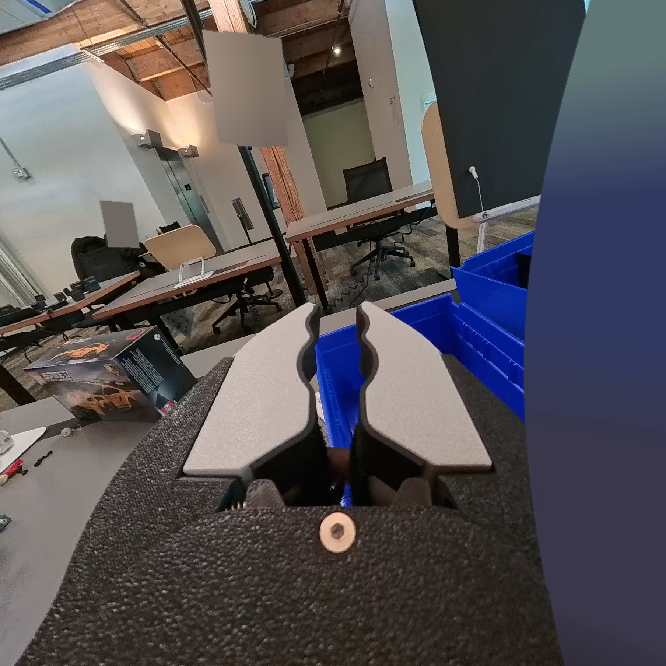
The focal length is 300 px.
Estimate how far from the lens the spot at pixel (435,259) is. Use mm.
About 2883 mm.
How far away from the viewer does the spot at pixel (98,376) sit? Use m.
About 0.487 m.
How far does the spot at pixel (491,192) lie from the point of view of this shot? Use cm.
About 55.8 cm.
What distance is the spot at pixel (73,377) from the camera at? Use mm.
About 512 mm.
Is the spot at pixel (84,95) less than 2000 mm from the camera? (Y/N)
N.
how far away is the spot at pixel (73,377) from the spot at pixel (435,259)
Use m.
About 2.893 m.
